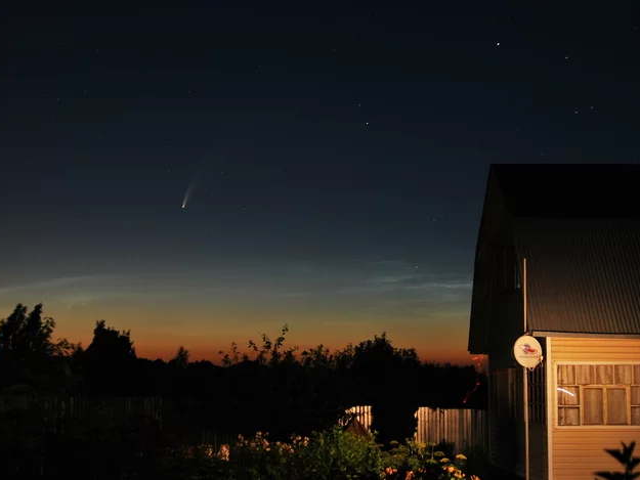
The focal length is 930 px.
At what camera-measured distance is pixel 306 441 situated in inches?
622

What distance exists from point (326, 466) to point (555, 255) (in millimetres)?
7930

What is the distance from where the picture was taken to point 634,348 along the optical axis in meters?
19.0

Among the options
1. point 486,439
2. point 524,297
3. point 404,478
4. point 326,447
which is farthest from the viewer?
point 486,439

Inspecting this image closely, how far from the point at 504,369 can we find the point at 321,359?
637cm

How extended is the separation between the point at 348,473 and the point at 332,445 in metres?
1.25

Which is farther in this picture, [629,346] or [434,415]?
[434,415]

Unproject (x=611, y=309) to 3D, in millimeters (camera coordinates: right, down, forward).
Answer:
(5819, 1388, 18525)

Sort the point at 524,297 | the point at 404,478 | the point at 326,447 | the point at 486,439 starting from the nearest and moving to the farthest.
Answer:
the point at 404,478 < the point at 326,447 < the point at 524,297 < the point at 486,439

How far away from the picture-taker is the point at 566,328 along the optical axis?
59.7 ft

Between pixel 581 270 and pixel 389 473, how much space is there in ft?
30.8

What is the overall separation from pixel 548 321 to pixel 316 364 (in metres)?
10.3

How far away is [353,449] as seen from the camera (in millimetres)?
14634

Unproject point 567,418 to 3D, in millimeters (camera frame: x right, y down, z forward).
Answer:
(5066, 3642, 19005)

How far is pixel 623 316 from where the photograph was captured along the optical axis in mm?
18413

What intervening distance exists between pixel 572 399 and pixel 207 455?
26.2 feet

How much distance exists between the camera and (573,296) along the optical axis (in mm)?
18723

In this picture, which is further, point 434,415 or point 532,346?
point 434,415

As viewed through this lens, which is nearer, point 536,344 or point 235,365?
point 536,344

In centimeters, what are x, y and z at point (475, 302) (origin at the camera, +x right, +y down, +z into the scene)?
(441, 177, 2639)

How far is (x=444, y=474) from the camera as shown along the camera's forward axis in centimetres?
1215

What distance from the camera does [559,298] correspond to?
61.2 ft

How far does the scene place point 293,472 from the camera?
13898 millimetres
